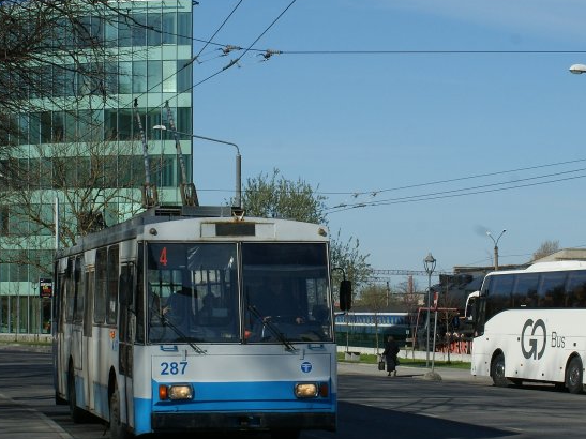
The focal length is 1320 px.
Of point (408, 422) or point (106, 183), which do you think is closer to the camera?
point (408, 422)

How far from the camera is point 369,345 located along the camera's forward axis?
70.7 m

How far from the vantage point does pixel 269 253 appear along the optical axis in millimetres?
16247

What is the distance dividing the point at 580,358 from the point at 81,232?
101 ft

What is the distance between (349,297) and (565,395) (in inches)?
757

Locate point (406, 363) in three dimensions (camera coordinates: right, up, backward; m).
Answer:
(4.85, -6.15, -56.31)

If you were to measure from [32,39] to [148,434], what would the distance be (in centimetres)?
757

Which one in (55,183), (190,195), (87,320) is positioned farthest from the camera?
(55,183)

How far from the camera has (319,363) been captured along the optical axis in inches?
629

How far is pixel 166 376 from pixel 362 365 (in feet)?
136

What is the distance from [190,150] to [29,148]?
47.0 ft

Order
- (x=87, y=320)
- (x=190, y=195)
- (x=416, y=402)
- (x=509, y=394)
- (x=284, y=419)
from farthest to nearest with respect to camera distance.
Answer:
(x=190, y=195)
(x=509, y=394)
(x=416, y=402)
(x=87, y=320)
(x=284, y=419)

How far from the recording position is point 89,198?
6295cm

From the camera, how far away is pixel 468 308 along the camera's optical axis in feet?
139

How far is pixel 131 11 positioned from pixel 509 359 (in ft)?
73.8

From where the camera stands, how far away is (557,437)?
62.2 feet

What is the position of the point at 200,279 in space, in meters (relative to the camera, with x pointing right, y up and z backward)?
(-1.12, -0.74, -16.07)

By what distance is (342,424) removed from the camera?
69.6 ft

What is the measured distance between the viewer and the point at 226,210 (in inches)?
665

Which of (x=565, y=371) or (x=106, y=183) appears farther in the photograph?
(x=106, y=183)

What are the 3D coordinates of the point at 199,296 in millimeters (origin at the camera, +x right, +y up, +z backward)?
(-1131, -930, -16023)

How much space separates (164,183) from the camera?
250ft

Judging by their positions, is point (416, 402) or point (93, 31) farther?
point (416, 402)
